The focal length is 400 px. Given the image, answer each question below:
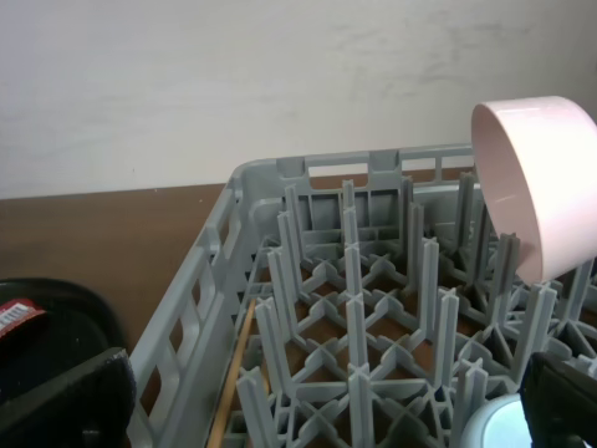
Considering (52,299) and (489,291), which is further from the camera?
(52,299)

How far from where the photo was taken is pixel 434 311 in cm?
30.5

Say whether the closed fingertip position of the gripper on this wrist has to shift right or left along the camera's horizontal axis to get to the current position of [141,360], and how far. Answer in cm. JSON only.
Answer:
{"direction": "left", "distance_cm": 8.3}

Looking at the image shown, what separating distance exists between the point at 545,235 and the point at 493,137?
87mm

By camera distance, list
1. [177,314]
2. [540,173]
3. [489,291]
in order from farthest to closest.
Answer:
[489,291] → [177,314] → [540,173]

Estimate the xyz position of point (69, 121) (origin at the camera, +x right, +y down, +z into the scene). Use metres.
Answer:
(-0.351, -0.158, 0.637)

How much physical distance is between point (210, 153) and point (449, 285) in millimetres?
424

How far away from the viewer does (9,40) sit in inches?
23.11

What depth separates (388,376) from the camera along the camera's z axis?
28.7 cm

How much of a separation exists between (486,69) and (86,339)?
576mm

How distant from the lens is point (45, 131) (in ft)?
2.128

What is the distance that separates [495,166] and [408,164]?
171 millimetres

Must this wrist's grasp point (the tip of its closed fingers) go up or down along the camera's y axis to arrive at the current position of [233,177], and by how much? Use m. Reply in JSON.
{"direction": "up", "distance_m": 0.080}

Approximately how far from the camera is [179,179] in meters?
0.667

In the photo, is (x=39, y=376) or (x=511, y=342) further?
(x=39, y=376)

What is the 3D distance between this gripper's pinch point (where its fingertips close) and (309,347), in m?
0.226

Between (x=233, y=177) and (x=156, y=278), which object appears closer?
(x=233, y=177)

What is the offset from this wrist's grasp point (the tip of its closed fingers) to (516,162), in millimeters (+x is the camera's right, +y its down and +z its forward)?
(111, -67, 112)

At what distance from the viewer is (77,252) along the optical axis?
524 mm

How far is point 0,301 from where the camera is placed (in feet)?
1.410

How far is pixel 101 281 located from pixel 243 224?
0.600 ft

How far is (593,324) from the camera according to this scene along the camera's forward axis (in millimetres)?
302

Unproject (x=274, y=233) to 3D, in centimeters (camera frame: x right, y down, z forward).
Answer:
(-2.6, 1.0, 45.5)

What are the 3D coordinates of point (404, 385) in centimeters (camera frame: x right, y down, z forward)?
(7.2, 10.8, 26.7)

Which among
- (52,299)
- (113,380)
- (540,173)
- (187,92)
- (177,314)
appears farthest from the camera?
(187,92)

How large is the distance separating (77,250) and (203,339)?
1.109ft

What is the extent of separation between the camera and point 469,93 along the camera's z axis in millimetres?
558
